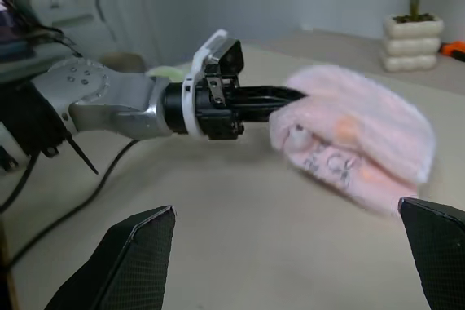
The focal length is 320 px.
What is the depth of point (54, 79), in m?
0.284
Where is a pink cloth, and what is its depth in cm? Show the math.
Pixel: (352, 134)
Opposite edges: (296, 101), (427, 178)
Size in the image = sqrt((427 - 296)^2 + (178 - 101)^2) = 152 px
Physical size: about 13.7 cm
Distance = focal length * physical size / size in the image = 320 * 13.7 / 152 = 28.8 cm
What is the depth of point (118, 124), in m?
0.306
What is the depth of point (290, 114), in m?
0.295
